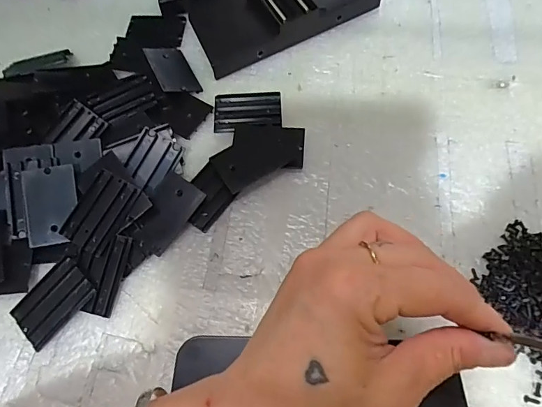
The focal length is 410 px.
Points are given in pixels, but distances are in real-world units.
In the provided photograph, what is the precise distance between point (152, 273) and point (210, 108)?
0.141m

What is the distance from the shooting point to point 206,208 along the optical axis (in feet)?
0.974

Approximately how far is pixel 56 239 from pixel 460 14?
386 millimetres

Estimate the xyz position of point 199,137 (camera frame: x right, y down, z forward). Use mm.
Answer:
(-58, -53, 327)

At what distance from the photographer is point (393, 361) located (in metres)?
0.162

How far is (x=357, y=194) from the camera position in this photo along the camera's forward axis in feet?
1.009

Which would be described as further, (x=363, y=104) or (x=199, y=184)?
(x=363, y=104)

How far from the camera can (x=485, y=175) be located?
0.313m

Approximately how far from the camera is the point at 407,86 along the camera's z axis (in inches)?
13.70

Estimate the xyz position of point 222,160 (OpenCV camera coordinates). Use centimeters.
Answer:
(-3.6, -3.2, 30.7)

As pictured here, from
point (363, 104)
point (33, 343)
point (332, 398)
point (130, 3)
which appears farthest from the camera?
point (130, 3)

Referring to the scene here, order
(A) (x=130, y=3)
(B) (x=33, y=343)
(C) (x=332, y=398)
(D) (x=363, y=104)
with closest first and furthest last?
(C) (x=332, y=398), (B) (x=33, y=343), (D) (x=363, y=104), (A) (x=130, y=3)

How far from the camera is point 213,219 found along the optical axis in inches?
11.74

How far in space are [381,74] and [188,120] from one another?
166 mm

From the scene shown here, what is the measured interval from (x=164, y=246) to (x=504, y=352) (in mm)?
204

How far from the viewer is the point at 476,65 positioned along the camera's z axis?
1.169 feet

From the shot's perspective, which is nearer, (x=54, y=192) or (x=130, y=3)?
(x=54, y=192)

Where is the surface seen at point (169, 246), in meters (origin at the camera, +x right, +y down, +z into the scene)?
(-0.072, 0.031, 0.288)

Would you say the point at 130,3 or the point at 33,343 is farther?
the point at 130,3

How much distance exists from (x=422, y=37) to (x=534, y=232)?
0.613 feet

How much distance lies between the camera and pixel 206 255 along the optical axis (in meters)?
0.289

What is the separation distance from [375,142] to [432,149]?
0.042 meters

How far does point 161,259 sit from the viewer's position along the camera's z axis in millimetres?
286
